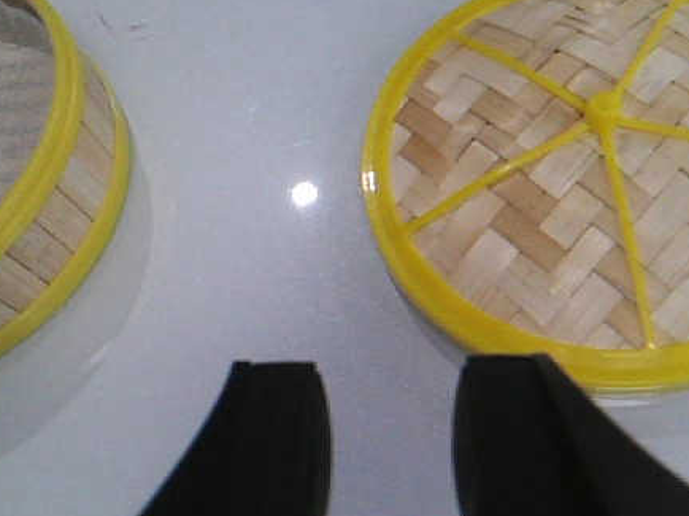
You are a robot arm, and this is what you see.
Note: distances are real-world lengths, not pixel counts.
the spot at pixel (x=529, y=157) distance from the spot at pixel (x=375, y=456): 144 millimetres
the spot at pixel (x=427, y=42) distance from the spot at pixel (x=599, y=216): 136 millimetres
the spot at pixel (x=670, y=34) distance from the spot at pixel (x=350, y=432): 238 millimetres
